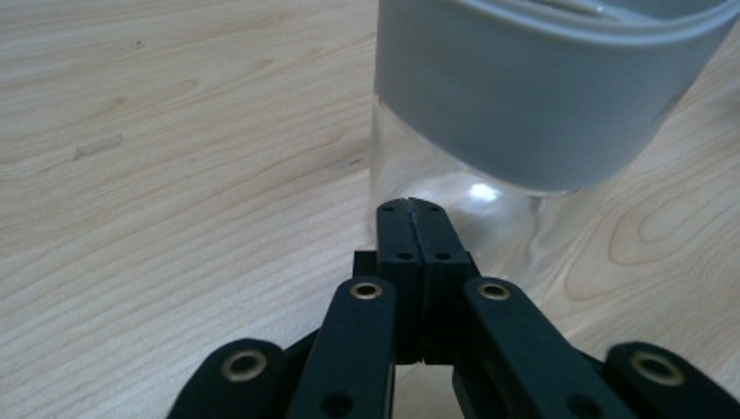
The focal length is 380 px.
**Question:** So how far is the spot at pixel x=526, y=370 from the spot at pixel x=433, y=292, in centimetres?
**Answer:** 3

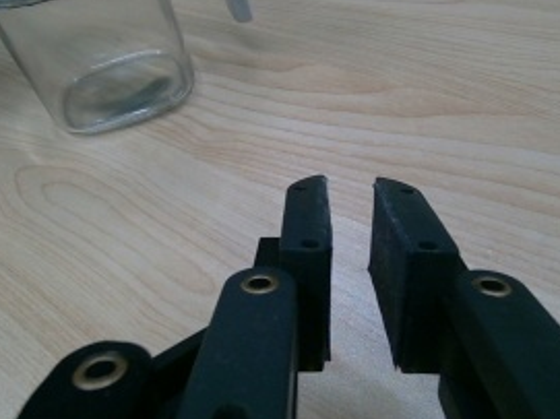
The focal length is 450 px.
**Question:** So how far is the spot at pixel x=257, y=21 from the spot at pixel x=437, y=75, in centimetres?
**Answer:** 13

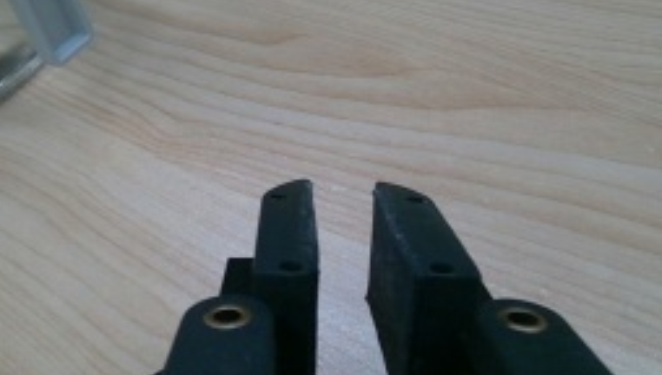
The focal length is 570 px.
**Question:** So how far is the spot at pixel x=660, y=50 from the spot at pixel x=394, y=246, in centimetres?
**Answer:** 19

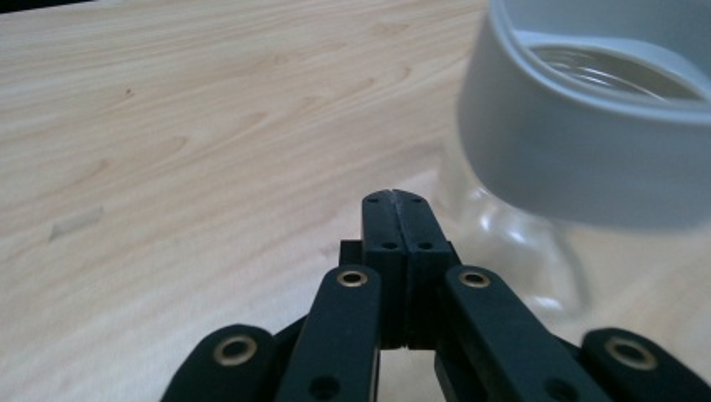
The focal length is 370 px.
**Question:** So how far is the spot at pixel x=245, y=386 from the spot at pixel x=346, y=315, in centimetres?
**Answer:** 2

